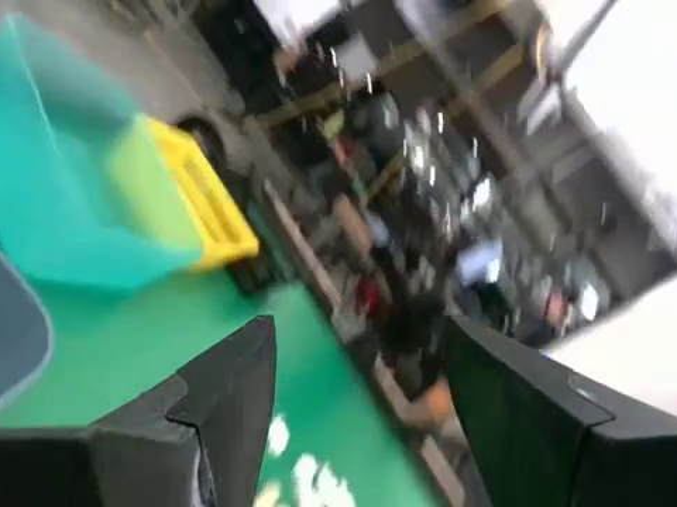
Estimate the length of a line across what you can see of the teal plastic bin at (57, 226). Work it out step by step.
Actual size ≈ 19.6 cm
Opposite edges: (0, 25), (123, 289)
Apparent size = √((123 - 0)² + (289 - 25)²) = 291 px
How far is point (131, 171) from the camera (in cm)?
41.6
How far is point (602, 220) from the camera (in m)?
2.93
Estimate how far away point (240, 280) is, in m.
0.56
